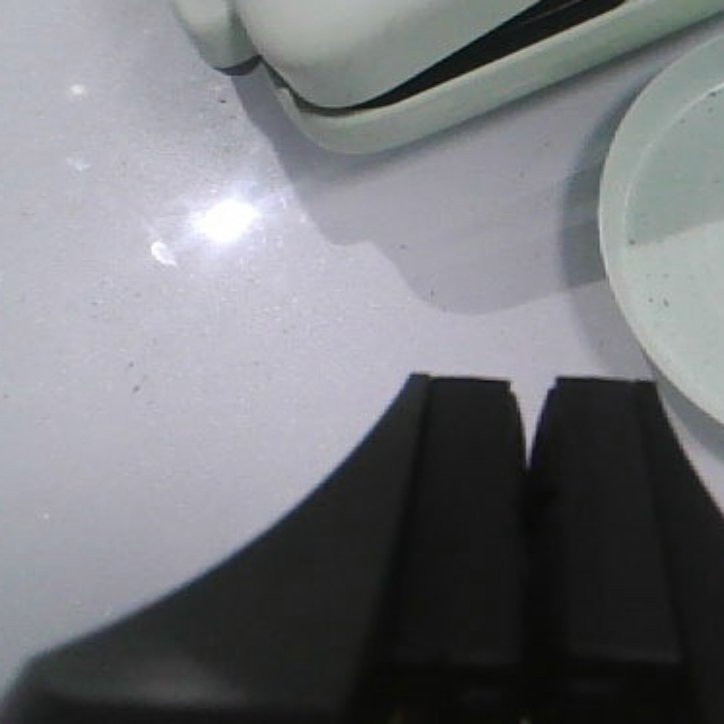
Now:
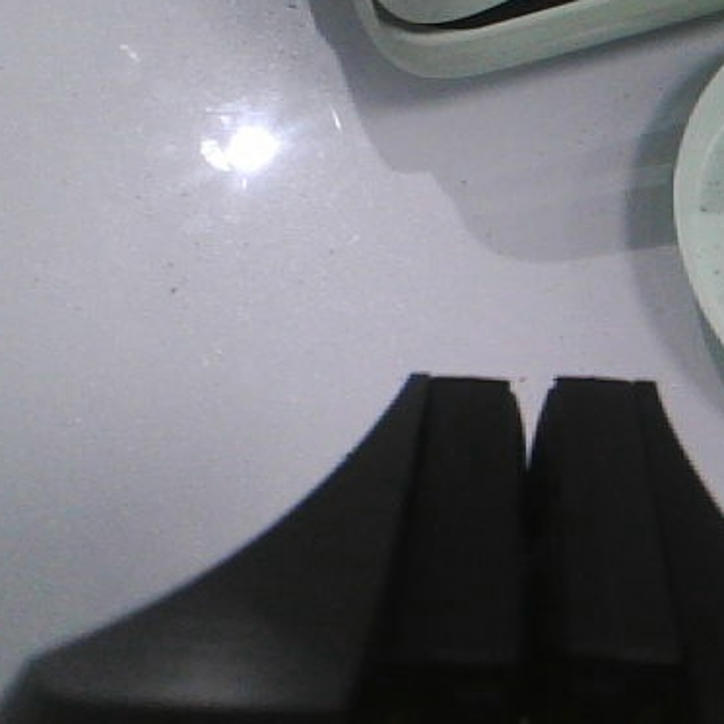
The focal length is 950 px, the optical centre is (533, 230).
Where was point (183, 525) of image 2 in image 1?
hidden
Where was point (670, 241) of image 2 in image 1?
[602, 276]
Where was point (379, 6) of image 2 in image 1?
[297, 97]
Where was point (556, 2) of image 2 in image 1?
[463, 70]
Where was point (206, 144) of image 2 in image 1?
[155, 243]
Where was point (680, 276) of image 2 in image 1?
[617, 308]
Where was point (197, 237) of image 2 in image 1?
[154, 334]
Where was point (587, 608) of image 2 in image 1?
on the gripper
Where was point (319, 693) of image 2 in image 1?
on the gripper
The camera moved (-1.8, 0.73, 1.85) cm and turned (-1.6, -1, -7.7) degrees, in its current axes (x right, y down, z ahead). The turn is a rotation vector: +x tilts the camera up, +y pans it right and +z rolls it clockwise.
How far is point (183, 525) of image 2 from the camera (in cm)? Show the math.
In image 1: hidden, so can't triangulate
Depth ≈ 30.7 cm
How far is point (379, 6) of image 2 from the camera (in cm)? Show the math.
In image 1: (297, 97)
Lens distortion: small
Without the rotation = (297, 97) rotated by (1.6, 1, 7.7) degrees = (335, 41)
Disparity in x = 335 − 379 = -44 px
Pixels from centre = 335 − 533 = -198 px
Depth = (focal length × move right − pixels from centre × move ahead) ÷ disparity = (950 × (-1.8) − (-198) × 1.85) ÷ (-44) = (-1710 − (-366.3)) ÷ (-44) = -1343.7 ÷ (-44) = 30.5 cm
